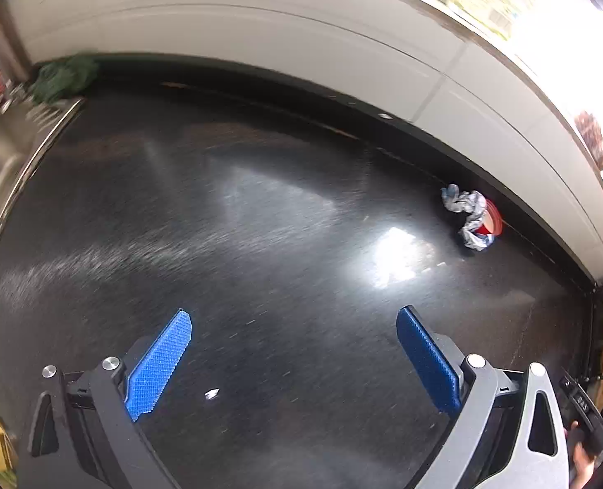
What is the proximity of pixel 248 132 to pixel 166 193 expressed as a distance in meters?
0.105

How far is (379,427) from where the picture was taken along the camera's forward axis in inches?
6.82

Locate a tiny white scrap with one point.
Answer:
(211, 393)

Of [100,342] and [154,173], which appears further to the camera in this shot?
[154,173]

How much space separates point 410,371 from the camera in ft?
0.638

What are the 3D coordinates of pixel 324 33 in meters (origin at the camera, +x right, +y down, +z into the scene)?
(0.024, -0.193, 0.174)

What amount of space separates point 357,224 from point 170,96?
0.268 metres

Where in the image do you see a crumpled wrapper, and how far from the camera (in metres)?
[474, 202], 0.243 metres

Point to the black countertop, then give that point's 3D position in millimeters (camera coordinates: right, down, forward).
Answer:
[273,226], at (-23, -15, 215)

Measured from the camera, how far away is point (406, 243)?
236 mm

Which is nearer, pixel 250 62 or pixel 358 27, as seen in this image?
pixel 358 27

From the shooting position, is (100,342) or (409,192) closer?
(100,342)

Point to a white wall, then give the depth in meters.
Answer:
[290,48], 0.197 meters

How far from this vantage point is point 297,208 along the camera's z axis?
22.5 cm

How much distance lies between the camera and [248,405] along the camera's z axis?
0.163m

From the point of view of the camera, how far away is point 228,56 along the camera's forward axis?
0.215 meters

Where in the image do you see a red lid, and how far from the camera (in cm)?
(494, 223), 24.5 cm

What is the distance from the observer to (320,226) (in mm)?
223

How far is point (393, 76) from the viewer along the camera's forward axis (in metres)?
0.196

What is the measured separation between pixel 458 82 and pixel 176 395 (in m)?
0.364

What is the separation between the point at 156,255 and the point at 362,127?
23.7cm

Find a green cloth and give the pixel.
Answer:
[65,79]

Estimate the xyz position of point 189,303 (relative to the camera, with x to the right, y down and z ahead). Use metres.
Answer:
(-0.086, 0.047, 0.180)
